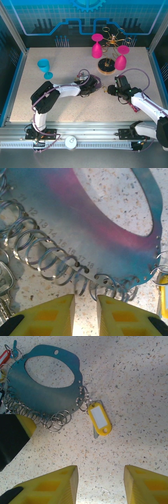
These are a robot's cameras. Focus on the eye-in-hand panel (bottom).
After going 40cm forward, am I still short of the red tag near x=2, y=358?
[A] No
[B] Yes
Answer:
A
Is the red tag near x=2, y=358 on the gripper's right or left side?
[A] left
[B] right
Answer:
A
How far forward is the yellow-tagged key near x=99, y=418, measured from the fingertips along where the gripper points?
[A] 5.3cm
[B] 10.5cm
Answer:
B
